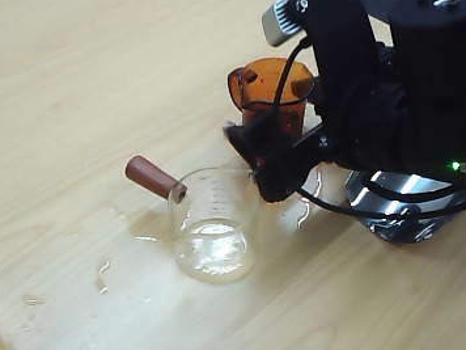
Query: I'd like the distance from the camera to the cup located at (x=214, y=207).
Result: 452 mm
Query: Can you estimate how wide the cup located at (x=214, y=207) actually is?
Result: 61 mm
